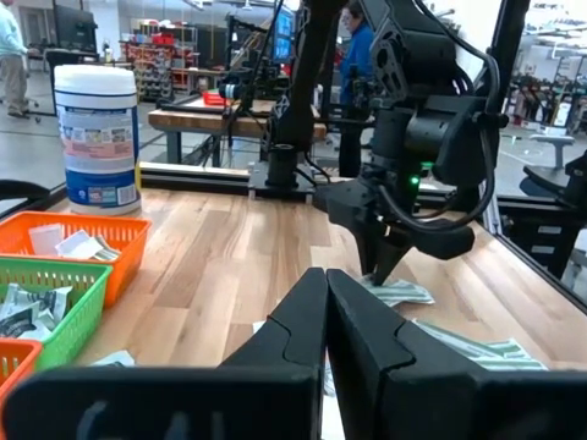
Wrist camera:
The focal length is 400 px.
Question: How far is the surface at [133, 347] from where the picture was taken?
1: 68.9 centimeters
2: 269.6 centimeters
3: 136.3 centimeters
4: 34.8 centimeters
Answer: 4

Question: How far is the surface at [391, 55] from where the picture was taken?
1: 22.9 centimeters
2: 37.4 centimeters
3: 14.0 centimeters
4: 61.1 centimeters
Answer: 2

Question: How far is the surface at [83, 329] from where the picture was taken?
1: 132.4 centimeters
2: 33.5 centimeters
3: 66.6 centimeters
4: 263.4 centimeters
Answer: 2

